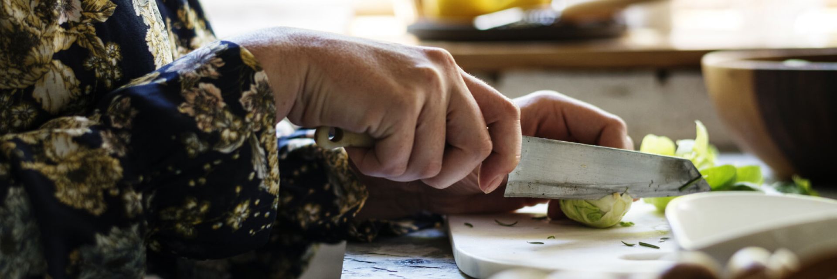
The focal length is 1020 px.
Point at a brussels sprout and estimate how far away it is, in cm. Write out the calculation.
Location: (597, 209)
Edge pixels: (561, 210), (629, 208)
Apparent span = √((629 − 561)² + (210 − 208)²) = 68 px
Physical span ≈ 4.7 cm
Depth = focal length × physical span ÷ apparent span = 1020 × 4.7 ÷ 68 = 70.5 cm
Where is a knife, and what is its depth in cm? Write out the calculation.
Location: (575, 170)
Edge pixels: (314, 137), (709, 187)
Apparent span = √((709 − 314)² + (187 − 137)²) = 398 px
Physical span ≈ 27.1 cm
Depth = focal length × physical span ÷ apparent span = 1020 × 27.1 ÷ 398 = 69.5 cm
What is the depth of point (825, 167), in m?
0.83
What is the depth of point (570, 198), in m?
0.70
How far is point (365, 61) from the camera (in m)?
0.57
